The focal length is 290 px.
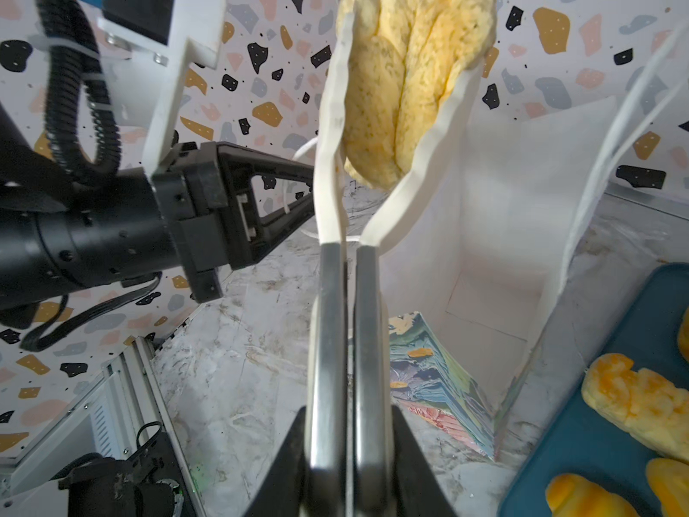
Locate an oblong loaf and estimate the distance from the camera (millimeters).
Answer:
(658,412), 264 millimeters

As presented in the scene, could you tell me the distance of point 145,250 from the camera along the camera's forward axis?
6.17 inches

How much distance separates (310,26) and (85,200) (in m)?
0.573

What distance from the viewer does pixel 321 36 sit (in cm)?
58.2

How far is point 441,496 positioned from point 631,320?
42.5 cm

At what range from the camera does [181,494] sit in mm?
411

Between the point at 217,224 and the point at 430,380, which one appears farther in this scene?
the point at 430,380

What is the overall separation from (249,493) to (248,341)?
0.206 meters

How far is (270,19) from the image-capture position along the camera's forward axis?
0.514 metres

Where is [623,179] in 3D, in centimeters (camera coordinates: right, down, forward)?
(44.0, -11.7, 44.7)

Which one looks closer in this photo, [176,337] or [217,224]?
[217,224]

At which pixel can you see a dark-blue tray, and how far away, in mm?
[604, 447], 296 mm

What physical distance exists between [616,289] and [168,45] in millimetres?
506

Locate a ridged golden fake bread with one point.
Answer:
[408, 80]

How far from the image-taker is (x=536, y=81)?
442 mm

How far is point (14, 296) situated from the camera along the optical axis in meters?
0.147

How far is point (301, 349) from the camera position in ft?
1.557

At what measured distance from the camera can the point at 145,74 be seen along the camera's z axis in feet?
0.449

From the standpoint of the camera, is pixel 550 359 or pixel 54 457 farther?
pixel 54 457

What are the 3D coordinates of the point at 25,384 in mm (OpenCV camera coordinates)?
(-560, 207, 519)
